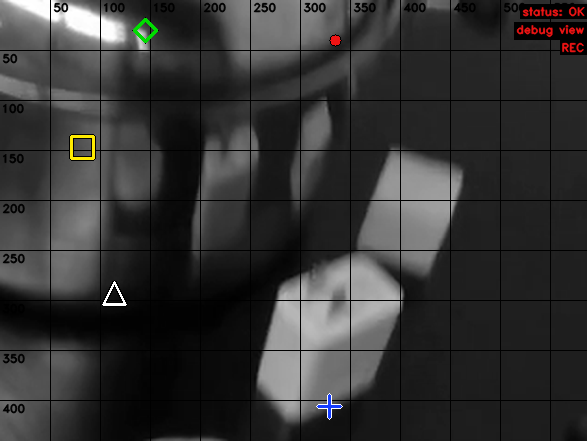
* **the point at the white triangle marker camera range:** 0.48 m
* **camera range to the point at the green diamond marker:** 0.39 m
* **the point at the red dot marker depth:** 0.43 m
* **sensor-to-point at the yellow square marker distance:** 0.41 m
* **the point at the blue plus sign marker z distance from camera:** 0.47 m
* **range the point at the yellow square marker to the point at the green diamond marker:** 0.05 m
